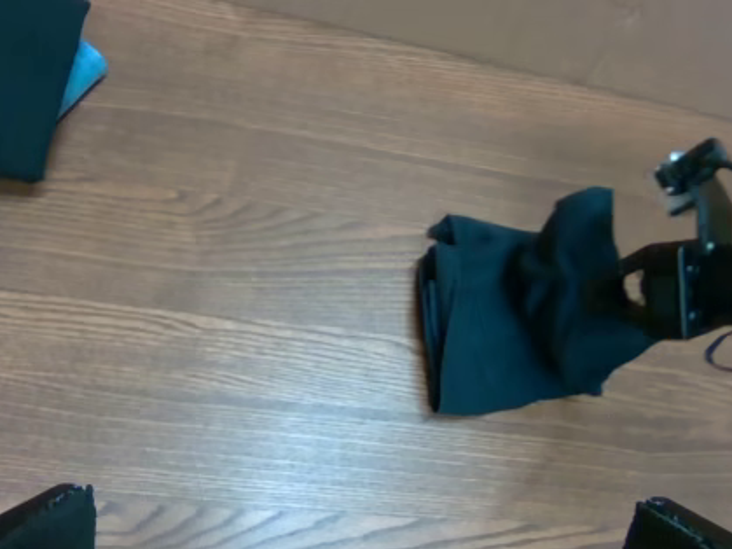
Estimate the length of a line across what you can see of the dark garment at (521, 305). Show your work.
True span ≈ 17.3 cm
Edge pixels: (424, 325), (621, 286)
Span in the image = √((621 - 424)² + (325 - 286)²) = 201 px
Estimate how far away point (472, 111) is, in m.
0.67
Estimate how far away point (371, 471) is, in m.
0.49
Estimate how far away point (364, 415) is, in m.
0.51
